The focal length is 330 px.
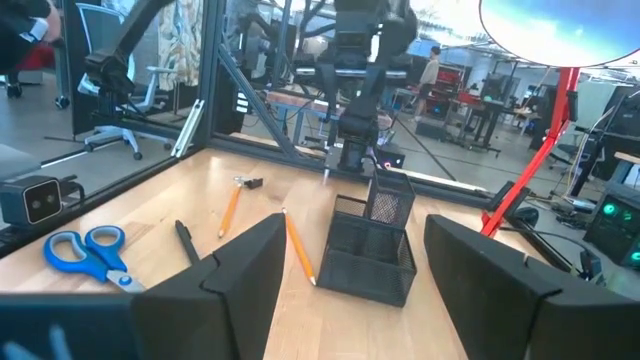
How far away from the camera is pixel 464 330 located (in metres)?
0.083

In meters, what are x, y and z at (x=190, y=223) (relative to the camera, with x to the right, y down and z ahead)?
(-0.185, 0.065, 0.466)

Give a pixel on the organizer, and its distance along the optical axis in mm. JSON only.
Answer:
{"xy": [375, 249], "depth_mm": 484}

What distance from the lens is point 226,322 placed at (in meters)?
0.064

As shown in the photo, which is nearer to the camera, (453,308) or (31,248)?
(453,308)

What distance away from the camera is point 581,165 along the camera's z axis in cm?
403.0

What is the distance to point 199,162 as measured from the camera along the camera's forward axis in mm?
697

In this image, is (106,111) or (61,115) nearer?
(106,111)

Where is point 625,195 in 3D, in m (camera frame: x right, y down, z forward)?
(2.966, 0.170, 3.100)

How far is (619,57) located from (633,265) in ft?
12.789

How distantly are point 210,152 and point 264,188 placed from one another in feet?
0.725

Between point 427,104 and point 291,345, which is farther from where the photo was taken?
point 427,104

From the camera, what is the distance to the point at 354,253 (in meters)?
0.475

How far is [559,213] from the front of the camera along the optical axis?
3567 mm

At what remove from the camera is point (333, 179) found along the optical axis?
0.769 meters

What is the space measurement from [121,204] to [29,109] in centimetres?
426.1

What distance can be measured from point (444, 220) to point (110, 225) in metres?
0.438

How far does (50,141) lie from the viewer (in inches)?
112.01
